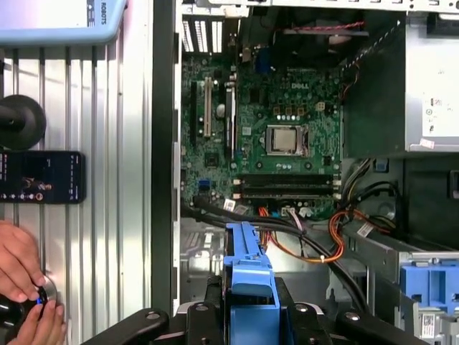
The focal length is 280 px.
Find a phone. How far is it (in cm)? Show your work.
Position in the image: (34, 176)
Endpoints: (43, 151), (43, 203)
Size in the image = 203 - 151 = 52 px
True size ≈ 7.8 cm
Depth = focal length * true size / size in the image = 280 * 7.8 / 52 = 42.0 cm
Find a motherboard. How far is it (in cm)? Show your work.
Position in the image: (262, 132)
Endpoints: (255, 206), (264, 71)
Size in the image = sqrt((264 - 255)^2 + (206 - 71)^2) = 135 px
True size ≈ 20.4 cm
Depth = focal length * true size / size in the image = 280 * 20.4 / 135 = 42.3 cm
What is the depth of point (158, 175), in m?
0.267
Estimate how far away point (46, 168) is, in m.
0.419
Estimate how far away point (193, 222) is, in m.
0.431
